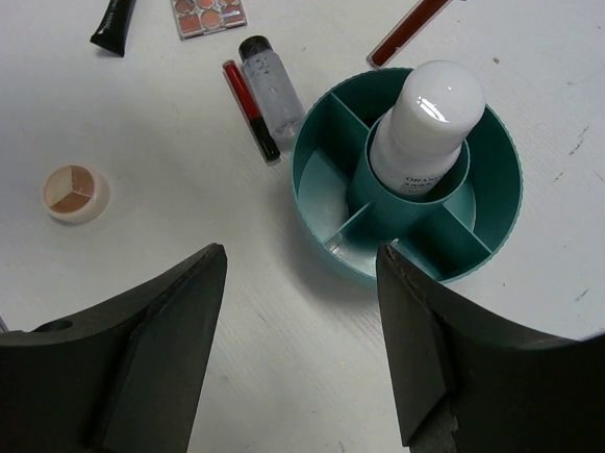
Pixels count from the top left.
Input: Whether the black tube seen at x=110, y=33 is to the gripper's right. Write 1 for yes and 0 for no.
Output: 0
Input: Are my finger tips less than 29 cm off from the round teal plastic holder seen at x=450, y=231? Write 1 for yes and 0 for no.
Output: 1
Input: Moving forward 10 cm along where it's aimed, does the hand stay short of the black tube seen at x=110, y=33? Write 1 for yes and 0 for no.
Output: 1
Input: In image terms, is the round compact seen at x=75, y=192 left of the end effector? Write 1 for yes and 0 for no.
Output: 1
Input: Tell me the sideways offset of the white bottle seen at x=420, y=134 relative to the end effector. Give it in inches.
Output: right 2.0 in
